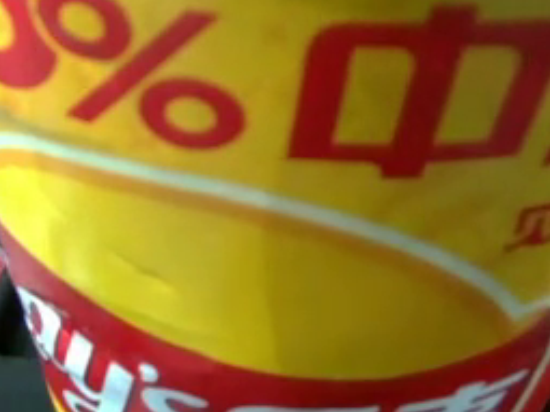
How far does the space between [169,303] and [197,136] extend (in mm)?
15

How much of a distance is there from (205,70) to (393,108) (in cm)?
1.1

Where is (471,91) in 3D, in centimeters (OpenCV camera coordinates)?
(1.1, -0.7, 4.1)

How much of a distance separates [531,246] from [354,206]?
0.014m

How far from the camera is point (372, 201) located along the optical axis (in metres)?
0.045

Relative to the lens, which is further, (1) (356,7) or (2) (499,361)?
(2) (499,361)

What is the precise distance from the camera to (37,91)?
1.70 inches

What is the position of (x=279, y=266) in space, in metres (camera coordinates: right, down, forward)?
(0.000, 0.004, 0.049)

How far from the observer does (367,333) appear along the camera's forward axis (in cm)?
5.4

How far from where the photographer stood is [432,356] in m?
0.057

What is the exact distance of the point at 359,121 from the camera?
4.1 cm

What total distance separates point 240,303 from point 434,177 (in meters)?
0.017

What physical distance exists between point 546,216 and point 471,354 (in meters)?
0.014

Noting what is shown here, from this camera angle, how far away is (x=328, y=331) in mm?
53

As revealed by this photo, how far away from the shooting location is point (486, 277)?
0.052 metres

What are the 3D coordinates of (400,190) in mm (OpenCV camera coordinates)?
(8, -1, 45)

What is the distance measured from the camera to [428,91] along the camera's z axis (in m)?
0.040

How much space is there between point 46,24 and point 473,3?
24mm

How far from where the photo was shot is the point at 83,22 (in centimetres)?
3.9
